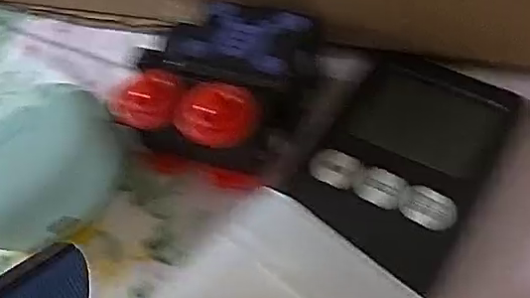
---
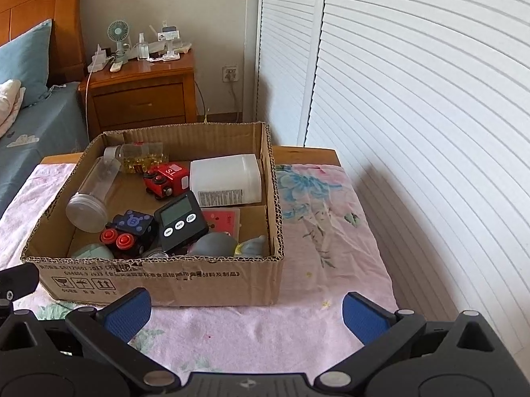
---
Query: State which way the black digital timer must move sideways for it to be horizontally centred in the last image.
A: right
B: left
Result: A
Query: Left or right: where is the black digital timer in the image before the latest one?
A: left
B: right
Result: B
